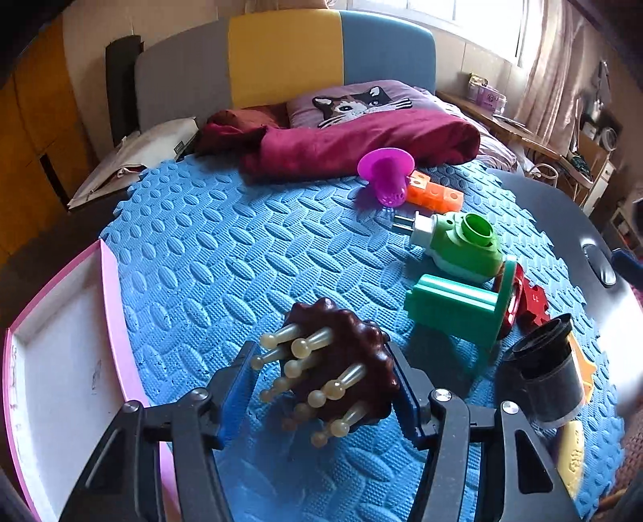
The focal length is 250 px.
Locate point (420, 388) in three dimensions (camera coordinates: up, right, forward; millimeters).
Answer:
(-39, 36, 77)

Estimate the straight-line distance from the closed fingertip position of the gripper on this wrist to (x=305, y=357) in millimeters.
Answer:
44

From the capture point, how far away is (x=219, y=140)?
0.906ft

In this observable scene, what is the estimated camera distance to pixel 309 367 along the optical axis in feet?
0.302

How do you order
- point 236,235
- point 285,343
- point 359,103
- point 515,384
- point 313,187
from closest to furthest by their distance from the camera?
point 285,343, point 515,384, point 236,235, point 313,187, point 359,103

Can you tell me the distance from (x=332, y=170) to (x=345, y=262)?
4.76 inches

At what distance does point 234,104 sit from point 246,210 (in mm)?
700

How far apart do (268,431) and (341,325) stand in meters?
0.075

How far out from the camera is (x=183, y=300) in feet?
0.520

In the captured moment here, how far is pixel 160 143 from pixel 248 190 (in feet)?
1.282

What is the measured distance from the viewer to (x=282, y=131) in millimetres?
250

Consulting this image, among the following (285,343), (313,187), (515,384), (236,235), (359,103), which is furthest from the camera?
(359,103)

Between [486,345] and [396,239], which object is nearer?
[486,345]

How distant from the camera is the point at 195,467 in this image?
0.139ft

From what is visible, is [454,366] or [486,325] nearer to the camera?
[486,325]

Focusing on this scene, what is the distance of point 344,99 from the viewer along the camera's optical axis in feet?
1.779

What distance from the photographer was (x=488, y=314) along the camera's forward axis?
105 mm

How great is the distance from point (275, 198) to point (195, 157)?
0.187 m

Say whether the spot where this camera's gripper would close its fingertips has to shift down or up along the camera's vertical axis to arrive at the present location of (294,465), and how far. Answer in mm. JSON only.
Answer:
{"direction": "down", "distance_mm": 61}

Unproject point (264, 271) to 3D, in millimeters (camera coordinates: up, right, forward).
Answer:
(7, -39, 174)

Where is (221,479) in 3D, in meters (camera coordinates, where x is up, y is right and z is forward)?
(-0.107, -0.052, 0.092)

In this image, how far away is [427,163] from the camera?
0.275 metres

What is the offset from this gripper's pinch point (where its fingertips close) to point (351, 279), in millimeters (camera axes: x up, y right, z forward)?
(35, 23, 41)

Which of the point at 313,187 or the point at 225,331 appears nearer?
the point at 225,331

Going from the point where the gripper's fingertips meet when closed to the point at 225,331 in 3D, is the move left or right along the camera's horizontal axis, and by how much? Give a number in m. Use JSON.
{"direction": "left", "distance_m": 0.059}

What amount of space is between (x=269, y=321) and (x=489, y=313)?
0.418 ft

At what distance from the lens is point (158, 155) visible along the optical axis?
39.0 cm
